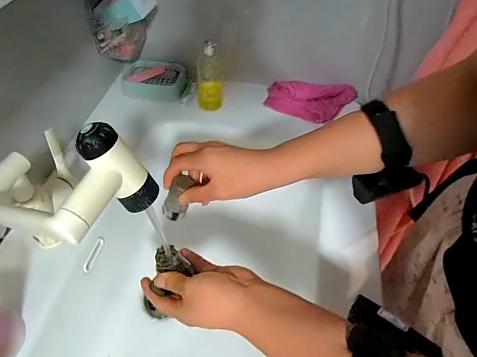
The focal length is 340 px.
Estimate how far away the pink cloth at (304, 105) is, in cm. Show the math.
Edges: (267, 93), (357, 98)
True span ≈ 17.1 cm
Apparent span = sqrt((357 - 267)^2 + (98 - 93)^2) = 90 px
Distance = focal length * true span / apparent span = 340 * 17.1 / 90 = 64.6 cm
